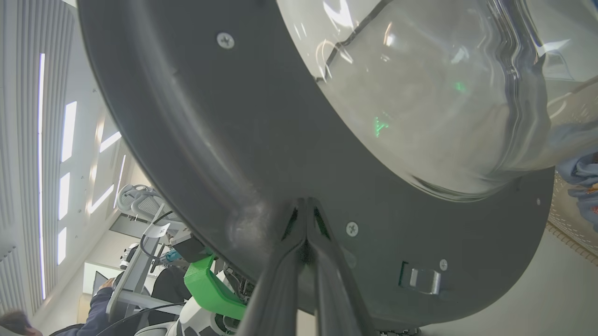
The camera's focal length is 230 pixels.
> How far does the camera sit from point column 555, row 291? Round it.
Approximately 35 cm.
